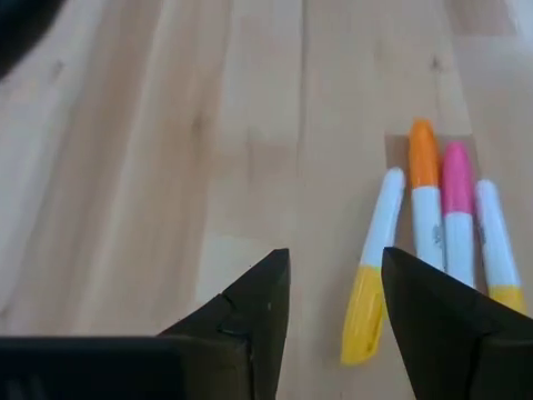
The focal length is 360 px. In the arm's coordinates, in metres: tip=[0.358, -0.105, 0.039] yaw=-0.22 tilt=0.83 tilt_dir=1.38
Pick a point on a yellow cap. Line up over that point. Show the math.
Yellow cap: pixel (364, 312)
Going straight down, the gripper lands at: (333, 301)
Offset right in the image ≈ 0.011 m
Offset up in the image ≈ -0.007 m
Image right, in the arm's axes = (cos(yaw), sin(yaw)) = (cos(-0.22), sin(-0.22)) = (0.976, -0.218)
Image up, in the arm's axes = (-sin(yaw), cos(yaw)) = (0.218, 0.976)
Move = offset right × image right + offset up × image up = 0.011 × (0.976, -0.218) + (-0.007) × (0.218, 0.976) = (0.009, -0.009) m
Goal = tip + move = (0.358, -0.105) + (0.009, -0.009) = (0.367, -0.114) m
Length of the move = √(0.009² + (-0.009)²) = 0.013 m
Lined up already (within 0.02 m)? 0.013 < 0.02, so yes
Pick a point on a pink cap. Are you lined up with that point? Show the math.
Pink cap: pixel (458, 196)
Going straight down, the gripper lands at: (333, 301)
Offset right in the image ≈ 0.056 m
Offset up in the image ≈ 0.043 m
Image right, in the arm's axes = (cos(yaw), sin(yaw)) = (cos(-0.22), sin(-0.22)) = (0.976, -0.218)
Image up, in the arm's axes = (-sin(yaw), cos(yaw)) = (0.218, 0.976)
Move = offset right × image right + offset up × image up = 0.056 × (0.976, -0.218) + 0.043 × (0.218, 0.976) = (0.064, 0.030) m
Goal = tip + move = (0.358, -0.105) + (0.064, 0.030) = (0.422, -0.075) m
Length of the move = √(0.064² + 0.030²) = 0.071 m
Lined up (within 0.02 m)? 0.071 ≥ 0.02, so no
